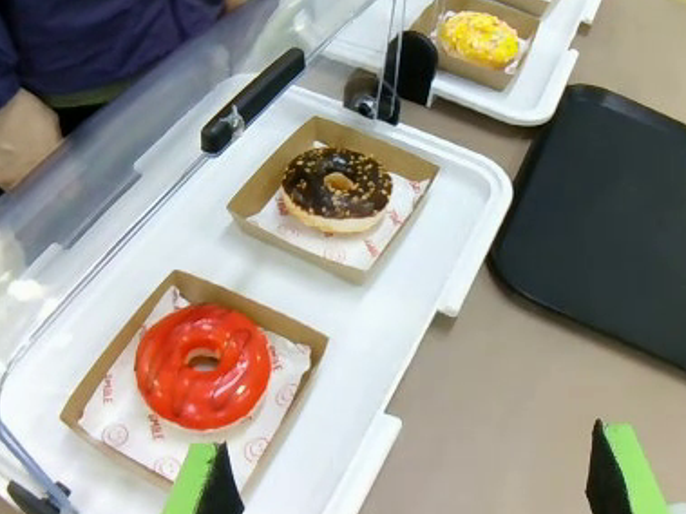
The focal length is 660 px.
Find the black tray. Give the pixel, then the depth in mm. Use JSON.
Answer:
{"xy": [638, 219], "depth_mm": 602}

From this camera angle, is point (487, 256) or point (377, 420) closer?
point (377, 420)

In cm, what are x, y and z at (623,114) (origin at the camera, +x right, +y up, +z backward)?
(32.8, 16.6, -70.9)

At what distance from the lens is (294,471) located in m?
0.419

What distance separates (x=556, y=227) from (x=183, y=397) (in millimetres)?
367

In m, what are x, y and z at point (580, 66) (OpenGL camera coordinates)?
(0.299, 0.242, -0.771)

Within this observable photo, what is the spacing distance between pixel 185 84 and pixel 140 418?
22.6 centimetres

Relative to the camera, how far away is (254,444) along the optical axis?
1.369 feet

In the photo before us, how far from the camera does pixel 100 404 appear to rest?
429mm

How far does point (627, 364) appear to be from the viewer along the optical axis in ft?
1.620

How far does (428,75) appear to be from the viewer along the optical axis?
25.50 inches

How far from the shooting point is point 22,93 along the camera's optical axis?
1.982 feet

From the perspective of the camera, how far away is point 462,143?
0.649 metres

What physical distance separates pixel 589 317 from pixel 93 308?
15.84 inches

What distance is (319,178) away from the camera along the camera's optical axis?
55.5cm

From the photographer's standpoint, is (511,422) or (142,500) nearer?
(142,500)

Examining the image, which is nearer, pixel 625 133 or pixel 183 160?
pixel 183 160

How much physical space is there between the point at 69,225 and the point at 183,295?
16.9cm
